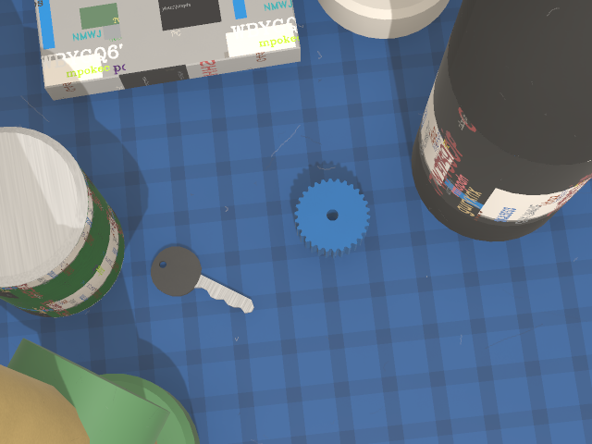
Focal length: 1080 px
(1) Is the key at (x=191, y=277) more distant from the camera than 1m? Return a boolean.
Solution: False
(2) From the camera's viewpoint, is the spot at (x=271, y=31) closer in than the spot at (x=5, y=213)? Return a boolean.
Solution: False
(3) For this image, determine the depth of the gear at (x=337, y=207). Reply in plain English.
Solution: About 0.574m from the camera.
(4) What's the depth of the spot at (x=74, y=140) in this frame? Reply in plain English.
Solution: I'd say 0.603m.
